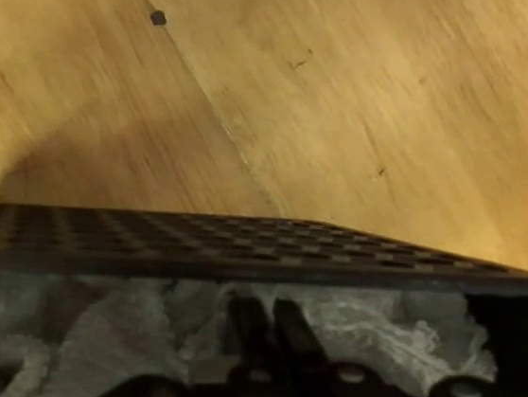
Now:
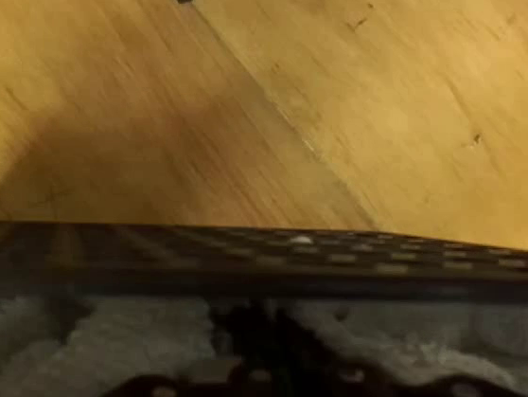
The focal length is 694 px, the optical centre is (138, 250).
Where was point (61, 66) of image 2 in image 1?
[48, 62]
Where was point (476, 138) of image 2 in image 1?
[380, 173]
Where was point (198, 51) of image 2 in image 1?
[163, 67]
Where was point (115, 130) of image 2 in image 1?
[86, 121]
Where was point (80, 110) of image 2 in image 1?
[59, 100]
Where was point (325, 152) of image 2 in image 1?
[255, 165]
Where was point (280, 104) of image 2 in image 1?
[225, 121]
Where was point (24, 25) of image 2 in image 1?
[21, 22]
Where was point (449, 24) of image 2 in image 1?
[372, 76]
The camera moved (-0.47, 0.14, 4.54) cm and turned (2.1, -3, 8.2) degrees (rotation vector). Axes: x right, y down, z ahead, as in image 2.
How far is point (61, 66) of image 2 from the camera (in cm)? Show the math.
Same point in image 1: (48, 62)
Lens distortion: small
Corrected for the turn = (48, 62) rotated by (-2.1, 3, -8.2) degrees = (62, 102)
Shift in y = 102 - 66 = 36 px
Pixels from centre = 102 - 250 = -148 px
Depth = (focal length · move down - pixels from centre · move ahead) / shift = (694 · 0.14 - (-148) · 4.54) / 36 = (97.16 - (-671.92)) / 36 = 769.08 / 36 = 21.4 cm
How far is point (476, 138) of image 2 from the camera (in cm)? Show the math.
Same point in image 1: (380, 173)
Lens distortion: small
Corrected for the turn = (380, 173) rotated by (-2.1, 3, -8.2) degrees = (408, 161)
Shift in x = 408 - 476 = -68 px
Pixels from centre = 408 - 138 = 270 px
Depth = (focal length · move right - pixels from centre · move ahead) / shift = (694 · (-0.47) - 270 · 4.54) / (-68) = (-326.18 - 1225.8) / (-68) = -1551.98 / (-68) = 22.8 cm
